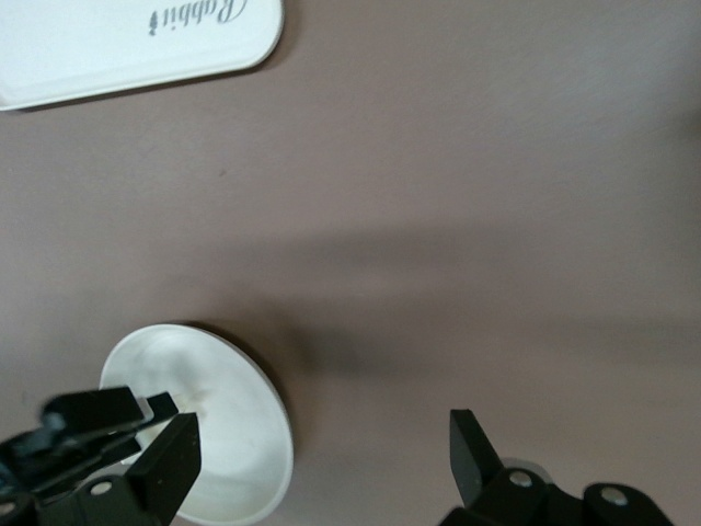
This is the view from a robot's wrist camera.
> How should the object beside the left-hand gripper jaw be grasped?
It should be gripped gently by its rim and kept level while being lifted.
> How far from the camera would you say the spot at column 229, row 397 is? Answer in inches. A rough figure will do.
Looks like 15 in.
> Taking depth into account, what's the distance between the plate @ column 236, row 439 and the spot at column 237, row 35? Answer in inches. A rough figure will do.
It comes to 13 in.
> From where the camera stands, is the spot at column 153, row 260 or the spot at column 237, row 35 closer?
Should be the spot at column 237, row 35.
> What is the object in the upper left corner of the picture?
It is a white, tray-like item with a rounded corner and dark lettering on it.
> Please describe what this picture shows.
The picture shows two pale items, one round and one with straight edges and rounded corners, on a plain greyish-brown surface, with black gripper jaws at the bottom.
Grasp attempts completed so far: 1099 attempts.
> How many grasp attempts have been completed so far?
1099 attempts
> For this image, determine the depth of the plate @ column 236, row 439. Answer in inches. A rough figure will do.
15 in, roughly.
